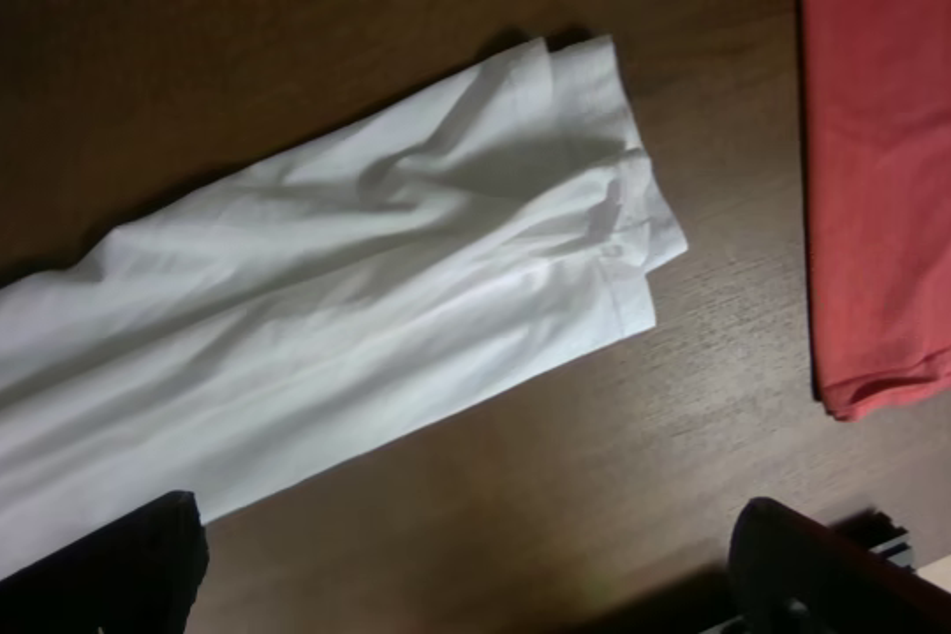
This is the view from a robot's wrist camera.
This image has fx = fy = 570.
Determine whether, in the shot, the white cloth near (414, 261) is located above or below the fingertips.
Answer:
Above
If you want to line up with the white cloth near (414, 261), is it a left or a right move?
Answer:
Left
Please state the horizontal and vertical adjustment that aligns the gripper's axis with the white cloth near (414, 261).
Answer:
2.9 cm left, 2.7 cm down
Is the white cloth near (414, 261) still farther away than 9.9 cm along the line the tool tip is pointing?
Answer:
Yep
